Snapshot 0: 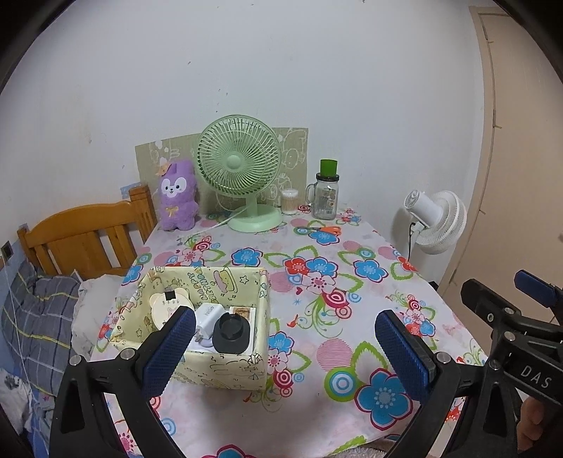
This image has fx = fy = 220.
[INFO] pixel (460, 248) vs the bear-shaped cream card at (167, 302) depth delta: 74.0 centimeters
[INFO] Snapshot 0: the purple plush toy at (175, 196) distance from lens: 58.5 centimeters
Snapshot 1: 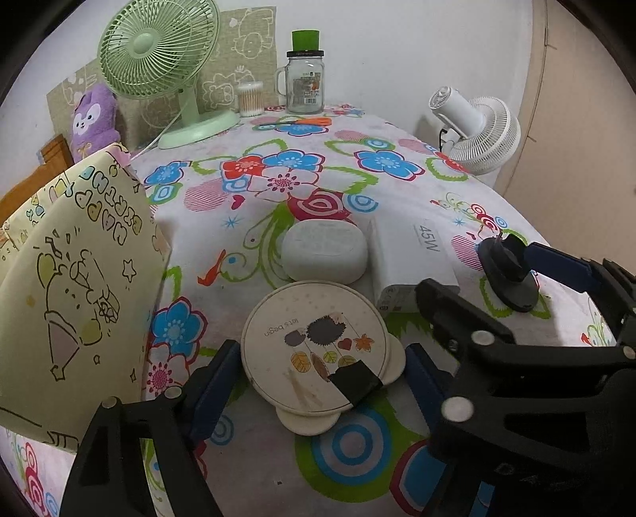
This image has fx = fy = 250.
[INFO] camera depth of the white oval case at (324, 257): 13.6 centimeters
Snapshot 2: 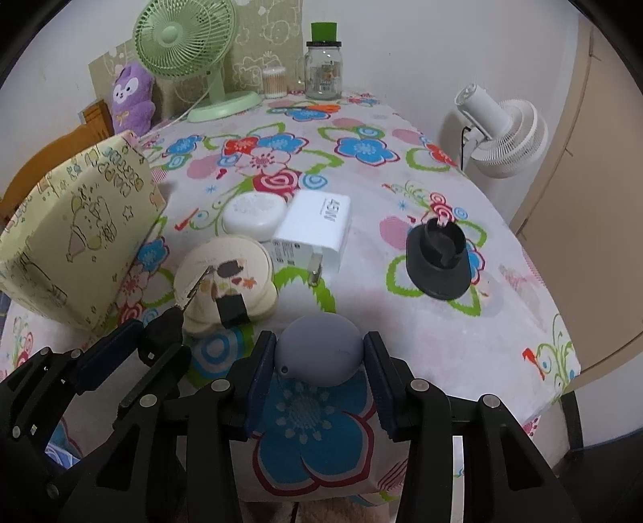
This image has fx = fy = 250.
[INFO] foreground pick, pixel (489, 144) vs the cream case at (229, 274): the cream case at (229, 274)
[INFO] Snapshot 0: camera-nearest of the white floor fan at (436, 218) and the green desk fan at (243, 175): the green desk fan
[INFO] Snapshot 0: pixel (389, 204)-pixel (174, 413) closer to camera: pixel (174, 413)
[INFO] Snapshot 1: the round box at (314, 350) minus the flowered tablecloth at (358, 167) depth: -13.5 centimeters
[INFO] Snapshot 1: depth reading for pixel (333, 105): 47.5 centimeters
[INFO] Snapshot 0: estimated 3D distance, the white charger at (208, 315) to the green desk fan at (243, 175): 33.1 centimeters
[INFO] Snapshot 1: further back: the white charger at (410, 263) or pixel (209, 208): pixel (209, 208)
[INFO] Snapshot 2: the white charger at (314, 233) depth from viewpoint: 15.7 centimeters
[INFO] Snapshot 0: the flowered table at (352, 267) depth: 47.3 centimeters
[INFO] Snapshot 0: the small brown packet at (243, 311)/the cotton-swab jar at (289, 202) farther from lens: the cotton-swab jar
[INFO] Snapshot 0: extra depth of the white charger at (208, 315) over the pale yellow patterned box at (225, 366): 10.6 centimeters
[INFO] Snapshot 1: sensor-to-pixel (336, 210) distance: 18.9 centimeters
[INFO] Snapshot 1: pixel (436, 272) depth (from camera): 12.1 centimeters
